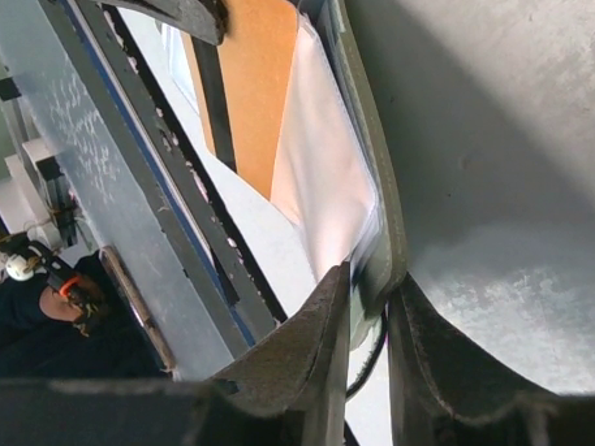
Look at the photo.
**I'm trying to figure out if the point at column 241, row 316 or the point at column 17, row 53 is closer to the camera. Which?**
The point at column 241, row 316.

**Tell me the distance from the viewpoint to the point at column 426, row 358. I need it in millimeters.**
84 millimeters.

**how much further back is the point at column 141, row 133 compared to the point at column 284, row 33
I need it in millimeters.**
220 millimeters.

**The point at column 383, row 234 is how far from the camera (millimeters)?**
135 millimeters.

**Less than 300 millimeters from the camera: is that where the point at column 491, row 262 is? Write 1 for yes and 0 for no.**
1

